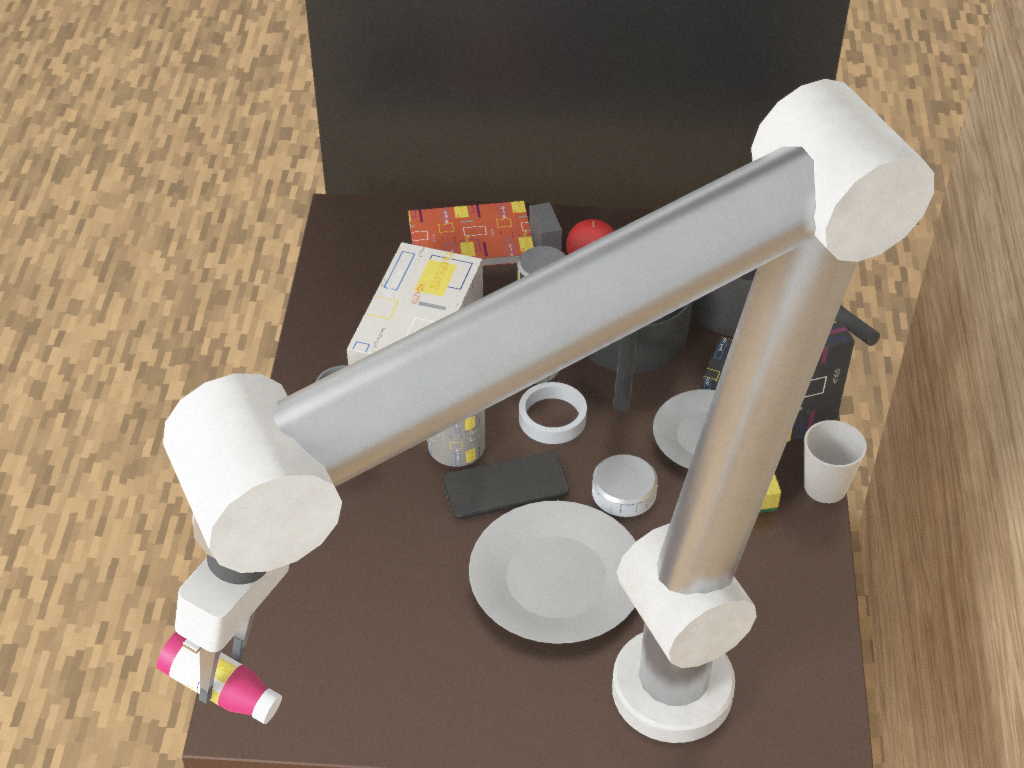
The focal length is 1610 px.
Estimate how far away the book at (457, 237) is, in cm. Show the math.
Physical size ≈ 18.2 cm
Edge pixels: (412, 241), (530, 231)
Size in the image = √((530 - 412)² + (241 - 231)²) = 118 px
Distance from the camera = focal length × physical size / size in the image = 1610 × 18.2 / 118 = 248.3 cm
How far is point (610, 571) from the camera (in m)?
2.04
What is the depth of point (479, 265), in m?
2.32
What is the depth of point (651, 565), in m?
1.76
